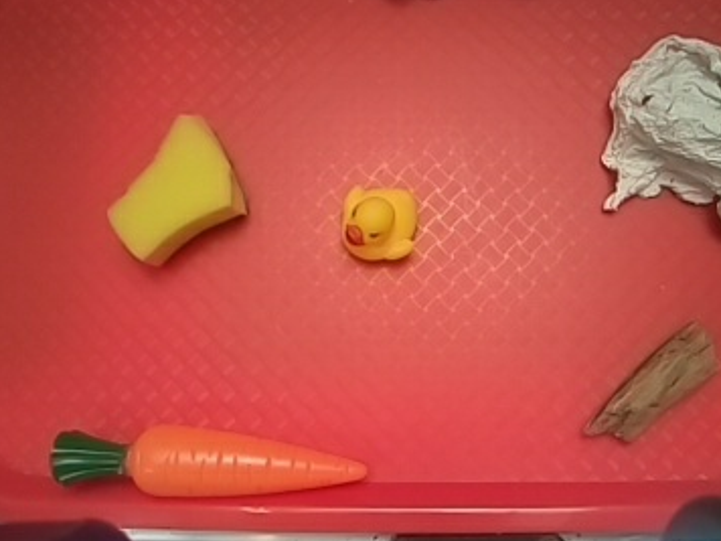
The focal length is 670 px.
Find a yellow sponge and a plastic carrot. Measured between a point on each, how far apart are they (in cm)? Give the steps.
Yellow sponge: at (177, 193), depth ≈ 28.0 cm
Plastic carrot: at (223, 465), depth ≈ 27.0 cm
Difference across the image ≈ 11.4 cm
Depth difference = 28.0 − 27.0 = 1.0 cm
Straight-line distance = √(difference across the image² + depth difference²) = √(11.4² + 1.0²) = 11.4 cm
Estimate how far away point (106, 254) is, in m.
0.294
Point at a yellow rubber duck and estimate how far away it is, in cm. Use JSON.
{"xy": [377, 223], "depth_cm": 27.9}
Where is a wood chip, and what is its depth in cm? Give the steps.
Pixel: (655, 383)
Edge pixels: (602, 434), (712, 338)
Span in pixels = √((712 − 602)² + (434 − 338)²) = 146 px
Real span ≈ 6.4 cm
Distance from the camera = focal length × real span ÷ span in pixels = 670 × 6.4 ÷ 146 = 29.4 cm
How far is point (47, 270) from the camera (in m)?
0.293
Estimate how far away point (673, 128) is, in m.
0.275
